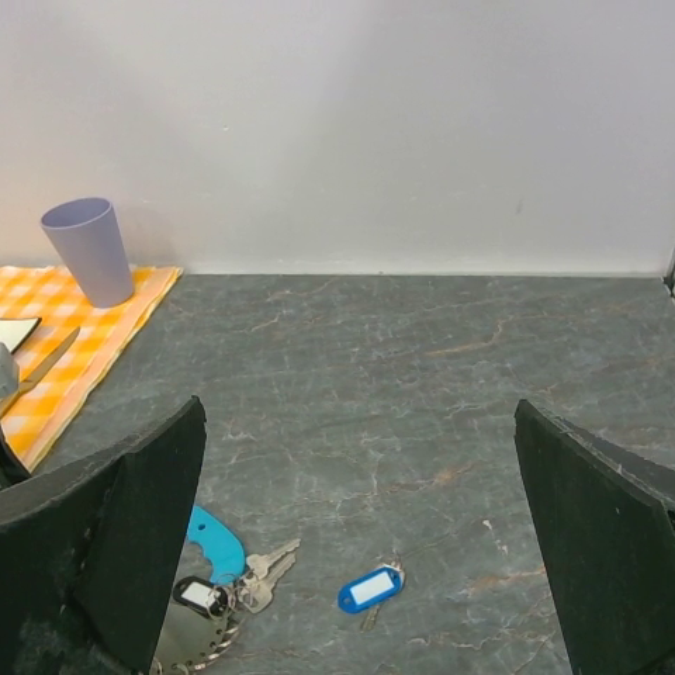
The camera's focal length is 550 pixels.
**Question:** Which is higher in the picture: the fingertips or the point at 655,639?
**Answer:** The fingertips.

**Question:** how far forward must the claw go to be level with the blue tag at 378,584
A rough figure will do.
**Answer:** 4 centimeters.

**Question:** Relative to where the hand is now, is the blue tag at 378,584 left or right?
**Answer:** Right.

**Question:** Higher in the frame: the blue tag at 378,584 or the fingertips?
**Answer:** The fingertips.

